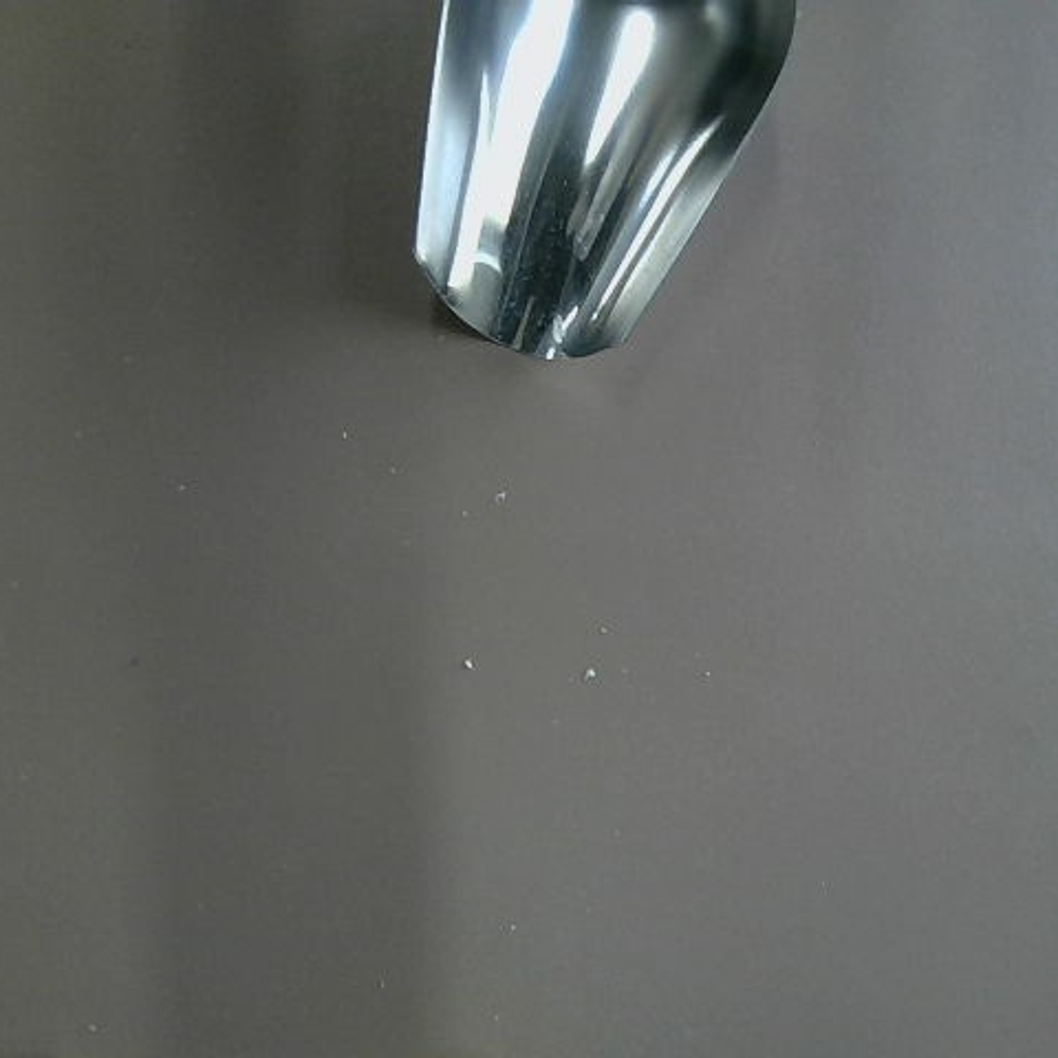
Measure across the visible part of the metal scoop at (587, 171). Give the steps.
Physical size ≈ 8.7 cm
Opposite edges: (421, 155), (724, 185)
Size in the image = √((724 − 421)² + (185 − 155)²) = 304 px
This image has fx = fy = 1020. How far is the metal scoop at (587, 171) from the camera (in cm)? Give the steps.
Distance = focal length × physical size ÷ size in the image = 1020 × 8.7 ÷ 304 = 29.2 cm
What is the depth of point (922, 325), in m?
0.327
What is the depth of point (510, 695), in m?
0.329
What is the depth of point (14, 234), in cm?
31.7
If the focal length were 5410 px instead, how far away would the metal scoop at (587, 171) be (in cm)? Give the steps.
Distance = focal length × physical size ÷ size in the image = 5410 × 8.7 ÷ 304 = 154.8 cm
